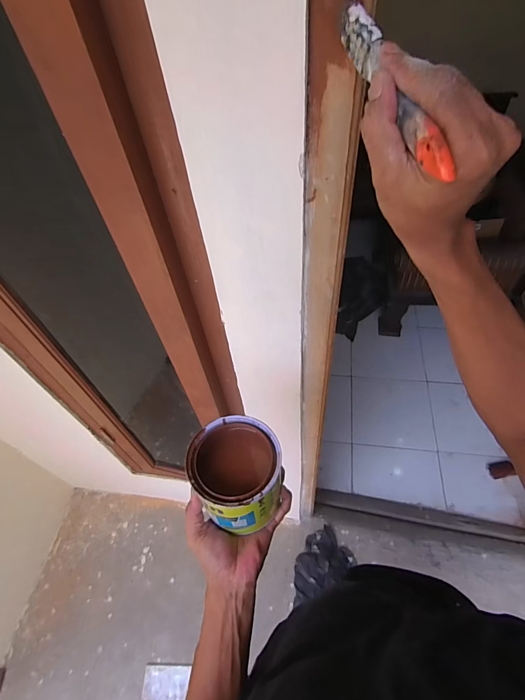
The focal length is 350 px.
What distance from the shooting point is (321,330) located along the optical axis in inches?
20.36

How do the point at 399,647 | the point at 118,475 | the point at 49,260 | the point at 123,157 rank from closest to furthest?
the point at 399,647 < the point at 123,157 < the point at 49,260 < the point at 118,475

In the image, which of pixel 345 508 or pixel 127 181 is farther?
pixel 345 508

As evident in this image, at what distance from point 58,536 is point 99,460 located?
0.303 m

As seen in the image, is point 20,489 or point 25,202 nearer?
point 25,202

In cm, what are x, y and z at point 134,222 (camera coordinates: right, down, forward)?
(-13.9, -13.8, 39.0)

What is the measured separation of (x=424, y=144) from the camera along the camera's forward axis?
0.215 m

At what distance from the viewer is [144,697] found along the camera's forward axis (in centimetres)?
105.1

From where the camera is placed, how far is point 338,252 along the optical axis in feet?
1.355

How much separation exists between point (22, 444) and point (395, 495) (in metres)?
1.454

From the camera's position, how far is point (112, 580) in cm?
124.6

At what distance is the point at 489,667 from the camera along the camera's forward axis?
21.9 cm

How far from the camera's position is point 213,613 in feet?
1.315

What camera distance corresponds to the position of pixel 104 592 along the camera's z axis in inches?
48.44

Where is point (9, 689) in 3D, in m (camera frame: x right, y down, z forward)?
(-0.787, 1.057, 1.084)

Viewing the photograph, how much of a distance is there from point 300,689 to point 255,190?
443 mm

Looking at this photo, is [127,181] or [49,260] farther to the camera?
[49,260]

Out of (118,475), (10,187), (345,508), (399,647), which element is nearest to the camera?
(399,647)

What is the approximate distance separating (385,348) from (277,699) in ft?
6.242

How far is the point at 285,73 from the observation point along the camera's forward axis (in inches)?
11.21

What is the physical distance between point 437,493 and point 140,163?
62.45 inches

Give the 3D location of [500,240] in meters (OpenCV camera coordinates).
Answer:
(1.116, -0.510, 1.637)

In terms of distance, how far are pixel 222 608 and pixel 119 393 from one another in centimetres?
131.5
